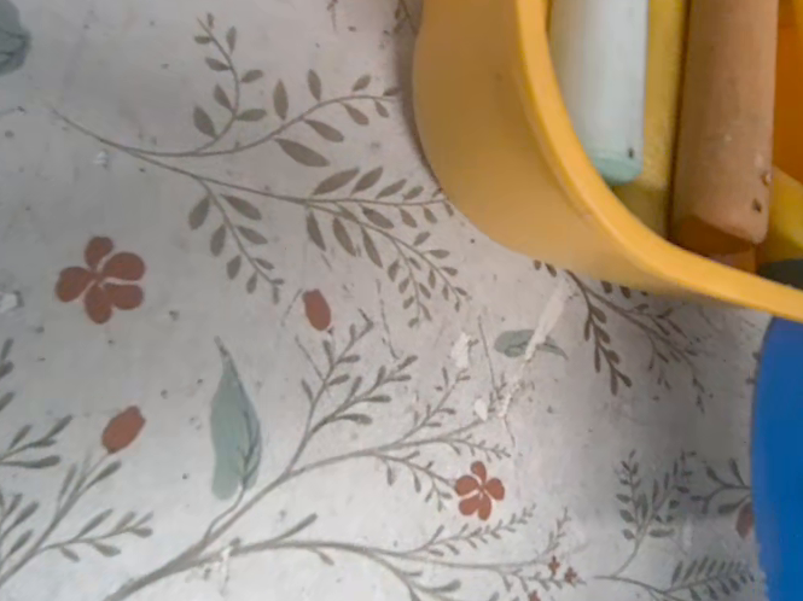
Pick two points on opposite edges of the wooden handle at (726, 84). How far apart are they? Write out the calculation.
Physical size ≈ 2.2 cm
Opposite edges: (683, 81), (773, 89)
Size in the image = √((773 - 683)² + (89 - 81)²) = 90 px
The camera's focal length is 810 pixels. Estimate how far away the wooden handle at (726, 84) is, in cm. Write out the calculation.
Distance from the camera = focal length × physical size / size in the image = 810 × 2.2 / 90 = 19.8 cm
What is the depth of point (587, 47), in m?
0.189
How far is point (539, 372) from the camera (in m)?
0.219
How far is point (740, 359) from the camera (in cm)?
25.7
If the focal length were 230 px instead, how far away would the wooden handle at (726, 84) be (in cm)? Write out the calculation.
Distance from the camera = focal length × physical size / size in the image = 230 × 2.2 / 90 = 5.6 cm
